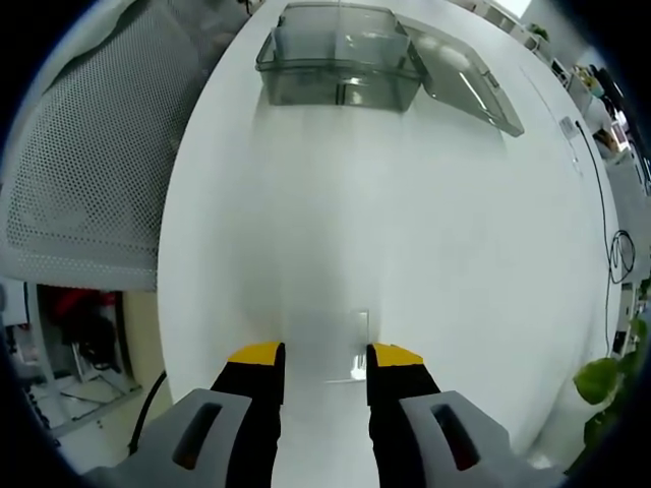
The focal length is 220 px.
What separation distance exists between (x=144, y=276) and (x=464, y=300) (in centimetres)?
23.6

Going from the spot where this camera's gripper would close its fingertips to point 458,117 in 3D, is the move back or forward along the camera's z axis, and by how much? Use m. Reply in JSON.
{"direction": "forward", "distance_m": 0.022}

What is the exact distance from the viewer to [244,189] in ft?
0.44

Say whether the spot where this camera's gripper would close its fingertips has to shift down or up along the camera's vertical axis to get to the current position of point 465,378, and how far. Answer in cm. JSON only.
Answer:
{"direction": "down", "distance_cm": 3.9}

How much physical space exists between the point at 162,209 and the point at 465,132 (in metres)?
0.27

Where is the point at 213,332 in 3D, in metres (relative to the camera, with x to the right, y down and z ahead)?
(-0.075, 0.056, 0.121)

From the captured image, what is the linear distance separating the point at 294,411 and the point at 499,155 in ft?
0.92

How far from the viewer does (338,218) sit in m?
0.13

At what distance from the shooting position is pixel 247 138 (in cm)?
13.9

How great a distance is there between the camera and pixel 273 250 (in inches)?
5.06

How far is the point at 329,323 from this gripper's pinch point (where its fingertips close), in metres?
0.02

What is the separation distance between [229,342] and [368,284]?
0.10m

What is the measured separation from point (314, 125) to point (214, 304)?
0.473 feet

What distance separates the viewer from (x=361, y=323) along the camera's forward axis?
12.4 cm

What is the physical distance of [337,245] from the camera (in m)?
0.13

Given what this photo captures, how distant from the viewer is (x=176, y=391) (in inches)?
4.41

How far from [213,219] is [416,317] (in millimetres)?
149

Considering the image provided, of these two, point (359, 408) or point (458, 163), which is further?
point (458, 163)

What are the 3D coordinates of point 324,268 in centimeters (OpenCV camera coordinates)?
(-0.1, 1.2, 12.8)

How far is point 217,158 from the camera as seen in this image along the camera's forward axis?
0.449 ft

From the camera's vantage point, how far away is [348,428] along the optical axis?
0.370ft

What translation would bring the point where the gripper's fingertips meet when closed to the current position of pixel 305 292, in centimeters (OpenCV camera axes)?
(-1.6, -3.6, 0.0)

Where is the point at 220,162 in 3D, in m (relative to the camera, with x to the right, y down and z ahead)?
(-0.079, -0.064, 0.136)
